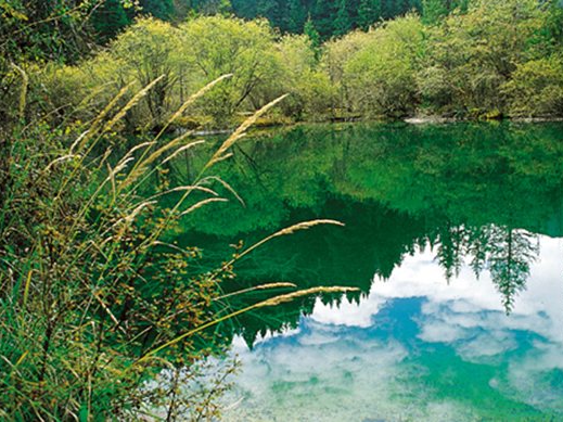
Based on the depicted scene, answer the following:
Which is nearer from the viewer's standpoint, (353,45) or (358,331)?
(358,331)

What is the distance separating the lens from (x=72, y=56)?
3.28 meters

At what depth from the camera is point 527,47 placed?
98.2 ft

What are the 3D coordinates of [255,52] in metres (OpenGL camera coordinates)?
(-1.83, 11.14, -31.47)

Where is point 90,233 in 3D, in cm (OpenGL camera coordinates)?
(-86, -10, -200)

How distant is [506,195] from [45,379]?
9455 millimetres

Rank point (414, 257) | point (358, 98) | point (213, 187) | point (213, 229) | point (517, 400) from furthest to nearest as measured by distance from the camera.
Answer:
point (358, 98) → point (213, 187) → point (213, 229) → point (414, 257) → point (517, 400)

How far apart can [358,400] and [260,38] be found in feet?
105

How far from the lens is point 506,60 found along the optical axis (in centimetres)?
2948

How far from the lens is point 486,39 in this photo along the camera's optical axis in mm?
30258

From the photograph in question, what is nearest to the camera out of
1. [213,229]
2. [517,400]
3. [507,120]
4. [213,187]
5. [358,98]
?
[517,400]

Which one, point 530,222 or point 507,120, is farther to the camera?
point 507,120

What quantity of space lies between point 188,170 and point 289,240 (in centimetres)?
899

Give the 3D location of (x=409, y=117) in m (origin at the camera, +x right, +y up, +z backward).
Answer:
(10.48, 7.64, -36.72)

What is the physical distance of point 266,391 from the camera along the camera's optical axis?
3.10 m

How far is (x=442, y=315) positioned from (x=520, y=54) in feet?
99.5

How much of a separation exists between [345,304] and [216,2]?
279 feet

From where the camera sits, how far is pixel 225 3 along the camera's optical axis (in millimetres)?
79443

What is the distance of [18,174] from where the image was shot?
2.35 m

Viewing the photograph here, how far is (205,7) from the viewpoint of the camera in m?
75.6

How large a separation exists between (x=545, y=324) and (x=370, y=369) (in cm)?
178

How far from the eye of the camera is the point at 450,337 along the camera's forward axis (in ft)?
12.6

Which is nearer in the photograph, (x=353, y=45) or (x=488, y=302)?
(x=488, y=302)
